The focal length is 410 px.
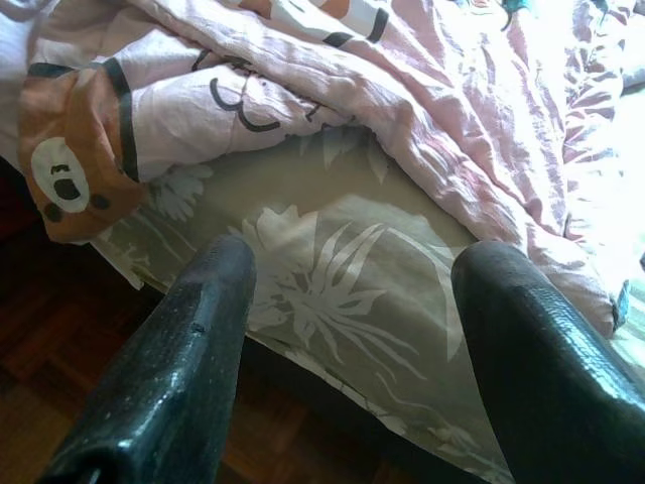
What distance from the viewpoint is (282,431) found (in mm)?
598

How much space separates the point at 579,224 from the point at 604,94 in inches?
6.30

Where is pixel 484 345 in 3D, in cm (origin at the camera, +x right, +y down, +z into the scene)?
(3.3, 2.1, 8.4)

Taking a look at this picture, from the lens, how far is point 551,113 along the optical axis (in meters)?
0.340

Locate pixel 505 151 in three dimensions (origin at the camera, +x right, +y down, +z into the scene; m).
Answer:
(0.137, -0.069, 0.306)

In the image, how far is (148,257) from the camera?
16.68 inches

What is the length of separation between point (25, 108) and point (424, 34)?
31.2cm

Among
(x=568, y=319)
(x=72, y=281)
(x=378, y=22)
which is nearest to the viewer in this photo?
(x=568, y=319)

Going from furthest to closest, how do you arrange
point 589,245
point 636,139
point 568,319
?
1. point 636,139
2. point 589,245
3. point 568,319

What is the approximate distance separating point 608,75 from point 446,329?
29.1 cm

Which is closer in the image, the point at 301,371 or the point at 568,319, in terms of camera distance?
the point at 568,319

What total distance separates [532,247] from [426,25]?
0.203 meters

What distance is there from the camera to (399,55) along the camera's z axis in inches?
12.16

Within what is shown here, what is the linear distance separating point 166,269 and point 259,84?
22.2 centimetres

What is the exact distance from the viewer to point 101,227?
0.318 meters

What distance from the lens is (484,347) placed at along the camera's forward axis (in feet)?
0.276

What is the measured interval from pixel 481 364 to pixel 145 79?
0.286 m

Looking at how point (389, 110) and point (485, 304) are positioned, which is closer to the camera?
point (485, 304)

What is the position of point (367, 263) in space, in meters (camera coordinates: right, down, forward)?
(0.031, 0.015, 0.294)

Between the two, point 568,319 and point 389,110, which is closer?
point 568,319

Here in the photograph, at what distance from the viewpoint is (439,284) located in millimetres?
285

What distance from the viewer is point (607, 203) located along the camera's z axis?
0.304 metres

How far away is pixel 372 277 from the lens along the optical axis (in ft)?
0.962
